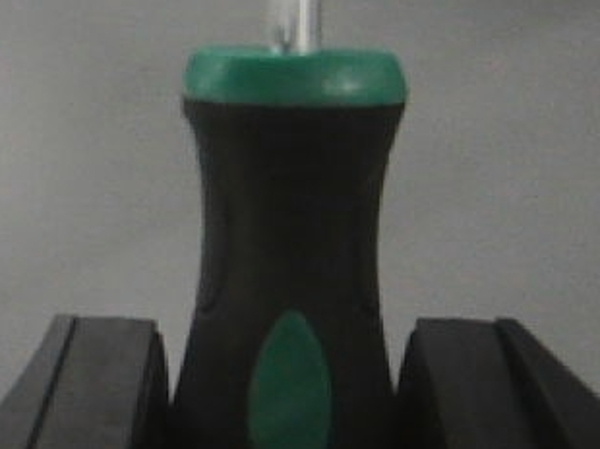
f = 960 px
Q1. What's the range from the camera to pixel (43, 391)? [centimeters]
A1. 9.5 cm

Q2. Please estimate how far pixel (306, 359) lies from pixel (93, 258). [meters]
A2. 1.587 m

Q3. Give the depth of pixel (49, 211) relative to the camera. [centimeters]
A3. 172.7 cm

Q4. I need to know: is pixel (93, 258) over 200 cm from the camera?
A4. No

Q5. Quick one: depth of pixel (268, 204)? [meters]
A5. 0.099 m

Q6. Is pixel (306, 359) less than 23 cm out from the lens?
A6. Yes

